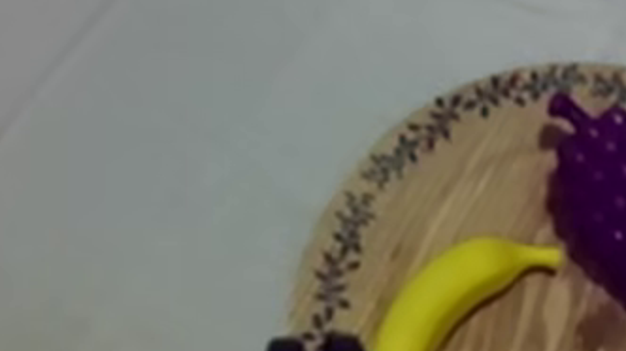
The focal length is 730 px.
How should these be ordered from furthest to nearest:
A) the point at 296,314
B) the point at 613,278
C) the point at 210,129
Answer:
the point at 210,129 → the point at 296,314 → the point at 613,278

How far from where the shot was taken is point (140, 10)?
604 millimetres

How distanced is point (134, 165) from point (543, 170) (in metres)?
0.289

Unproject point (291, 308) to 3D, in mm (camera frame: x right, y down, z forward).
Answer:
(-13, 78, 425)

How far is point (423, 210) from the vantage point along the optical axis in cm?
43.8

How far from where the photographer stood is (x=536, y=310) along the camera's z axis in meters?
0.396

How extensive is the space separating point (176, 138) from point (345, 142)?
0.424ft

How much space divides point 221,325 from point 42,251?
16.5cm

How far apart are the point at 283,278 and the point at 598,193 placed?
0.198 m

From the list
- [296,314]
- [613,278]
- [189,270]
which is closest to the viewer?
[613,278]

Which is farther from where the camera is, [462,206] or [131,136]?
[131,136]

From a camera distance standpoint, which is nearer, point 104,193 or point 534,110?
point 534,110

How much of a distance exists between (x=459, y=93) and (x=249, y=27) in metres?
0.182

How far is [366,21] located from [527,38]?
0.390 ft

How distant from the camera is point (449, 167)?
44.7 centimetres

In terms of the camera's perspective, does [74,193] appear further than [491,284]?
Yes

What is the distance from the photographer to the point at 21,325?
49.4 centimetres

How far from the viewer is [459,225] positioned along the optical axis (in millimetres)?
431

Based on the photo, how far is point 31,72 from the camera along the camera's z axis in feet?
1.937

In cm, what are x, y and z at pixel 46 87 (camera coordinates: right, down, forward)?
(-22.8, -7.8, 59.5)

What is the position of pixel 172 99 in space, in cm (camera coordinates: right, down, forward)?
(-10.6, -5.9, 54.6)

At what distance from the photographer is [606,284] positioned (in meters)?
0.383

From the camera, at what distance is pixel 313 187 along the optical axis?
0.476 m
